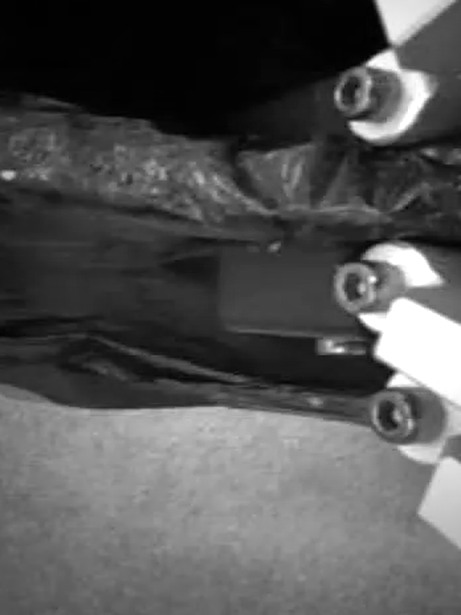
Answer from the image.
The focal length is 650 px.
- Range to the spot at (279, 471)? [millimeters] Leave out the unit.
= 469
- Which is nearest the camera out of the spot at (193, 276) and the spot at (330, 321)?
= spot at (330, 321)
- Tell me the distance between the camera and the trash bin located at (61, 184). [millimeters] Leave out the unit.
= 101
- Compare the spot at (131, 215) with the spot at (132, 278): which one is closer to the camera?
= spot at (131, 215)
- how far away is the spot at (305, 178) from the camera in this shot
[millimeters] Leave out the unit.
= 94
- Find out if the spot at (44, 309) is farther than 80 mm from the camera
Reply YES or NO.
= YES
